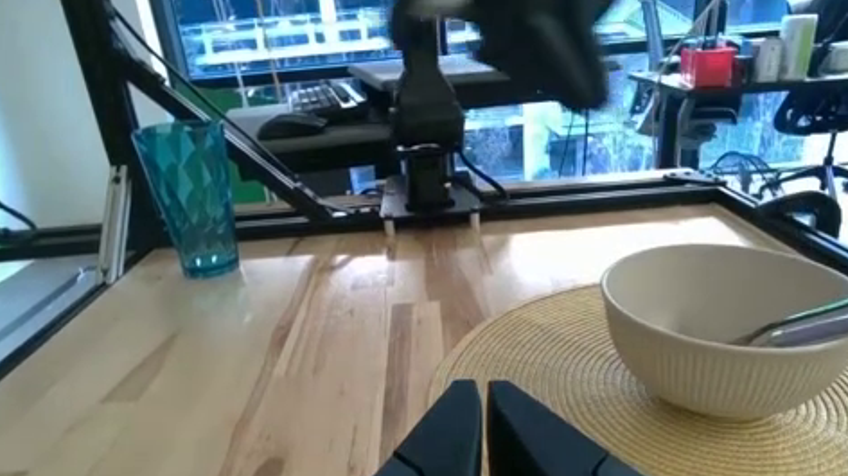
Query: Looking at the teal tumbler, how wide is it?
Result: Roughly 3.0 inches.
Query: Whats the length of the teal tumbler
Result: Roughly 6.4 inches.
Query: Which of the bowl near <692, 295> or the teal tumbler is the shorter distance from the camera?
Result: The bowl.
Query: Please estimate how far the teal tumbler near <180, 148> lies from the bowl near <692, 295>.
Result: Roughly 19.5 inches.
